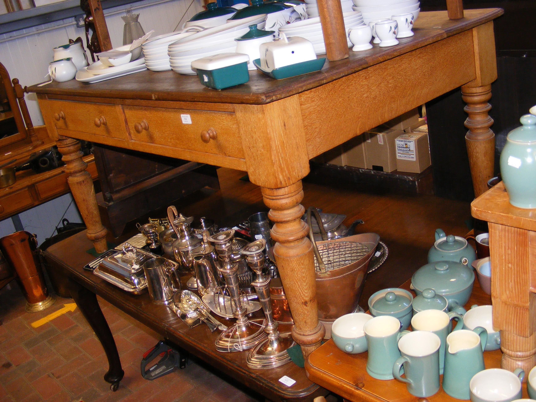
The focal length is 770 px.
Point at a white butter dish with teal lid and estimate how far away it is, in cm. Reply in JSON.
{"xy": [222, 70], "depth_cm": 184.7}
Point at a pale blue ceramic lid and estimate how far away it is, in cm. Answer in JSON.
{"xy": [443, 277], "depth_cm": 200.9}
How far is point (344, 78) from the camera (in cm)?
189.2
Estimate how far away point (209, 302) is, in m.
2.36
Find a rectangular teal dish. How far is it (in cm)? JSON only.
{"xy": [293, 68], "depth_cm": 183.4}
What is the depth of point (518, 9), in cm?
261.9
